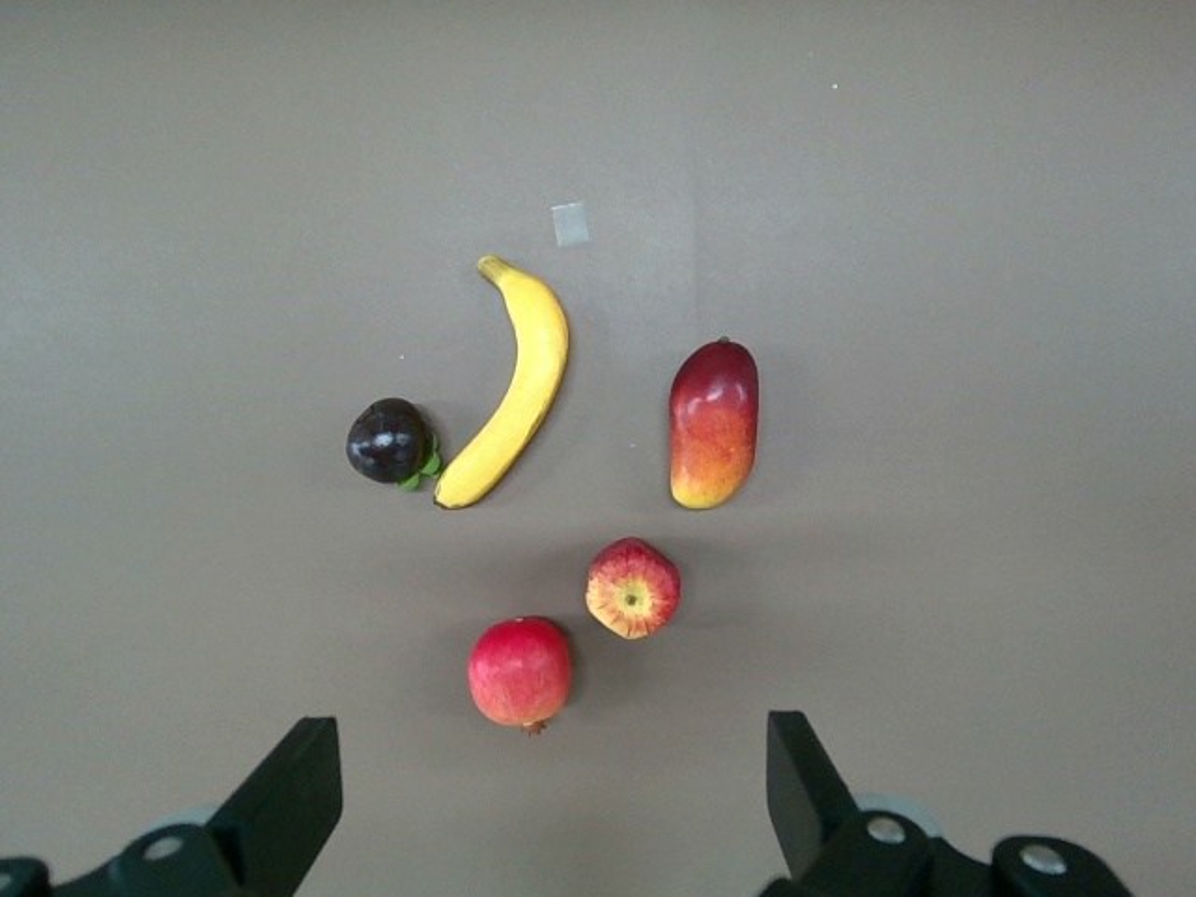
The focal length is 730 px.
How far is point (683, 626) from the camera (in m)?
0.572
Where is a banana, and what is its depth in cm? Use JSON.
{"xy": [471, 475], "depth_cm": 53.3}
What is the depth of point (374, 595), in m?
0.579
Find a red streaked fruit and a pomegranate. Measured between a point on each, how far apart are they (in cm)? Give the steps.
Red streaked fruit: pixel (632, 589), depth ≈ 51.0 cm
Pomegranate: pixel (520, 671), depth ≈ 51.5 cm
Offset in the image plane ≈ 9.9 cm
Depth offset = 51.5 - 51.0 = 0.5 cm
Straight-line distance = sqrt(offset in the image plane^2 + depth offset^2) = sqrt(9.9^2 + 0.5^2) = 9.9 cm
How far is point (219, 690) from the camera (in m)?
0.594
